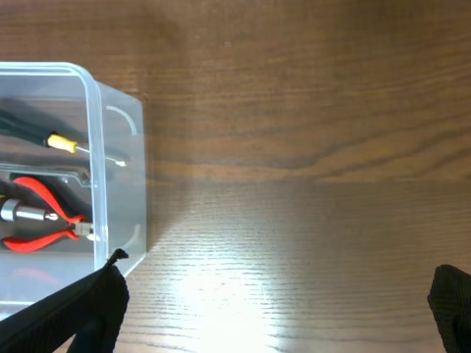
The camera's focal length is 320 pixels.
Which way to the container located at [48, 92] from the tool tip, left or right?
Left
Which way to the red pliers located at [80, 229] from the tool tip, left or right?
Left
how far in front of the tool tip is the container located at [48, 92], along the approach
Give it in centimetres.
24.5cm
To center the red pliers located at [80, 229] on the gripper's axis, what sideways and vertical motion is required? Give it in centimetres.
19.7cm to the left, 11.1cm down
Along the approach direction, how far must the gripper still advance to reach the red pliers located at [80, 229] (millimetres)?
193mm
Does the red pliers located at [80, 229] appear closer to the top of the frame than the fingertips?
Yes
